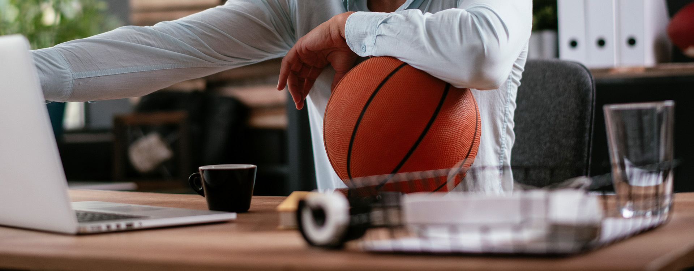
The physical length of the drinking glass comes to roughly 14 cm.
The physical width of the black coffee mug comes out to 7 cm.
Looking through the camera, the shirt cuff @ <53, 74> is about 138 cm away.
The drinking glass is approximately 8 cm in width.
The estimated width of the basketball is 24 cm.
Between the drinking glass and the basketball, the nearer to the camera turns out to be the drinking glass.
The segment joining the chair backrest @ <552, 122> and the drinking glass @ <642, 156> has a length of 75 cm.
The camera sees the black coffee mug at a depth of 123 cm.
